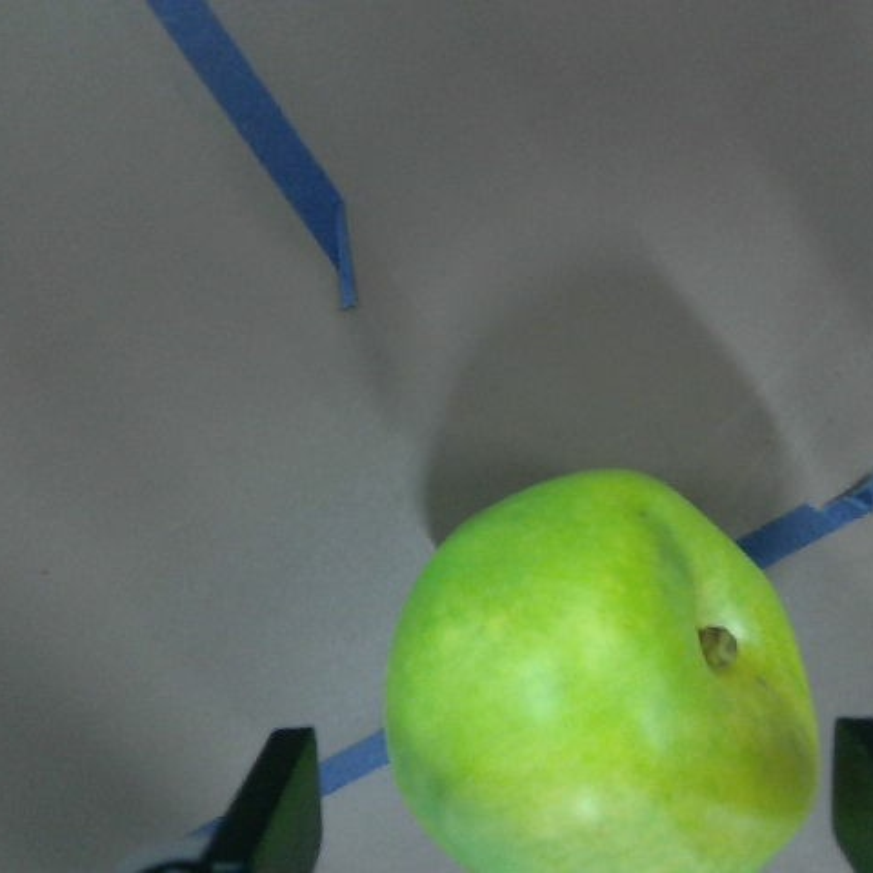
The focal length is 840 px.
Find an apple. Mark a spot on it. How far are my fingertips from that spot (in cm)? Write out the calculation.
Where the fingertips would meet: pixel (571, 746), depth ≈ 16.0 cm
Apple: pixel (602, 710), depth ≈ 13.4 cm
Ahead = object depth - fingertip depth = 13.4 - 16.0 = -2.6 cm
Right of the fingertips ≈ 0.3 cm
Down from the fingertips ≈ -1.5 cm
Distance = √(ahead² + right² + down²) = √((-2.6)² + 0.3² + (-1.5)²) = 3.0 cm
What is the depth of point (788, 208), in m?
0.171
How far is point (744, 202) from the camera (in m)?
0.171
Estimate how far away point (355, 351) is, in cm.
18.6
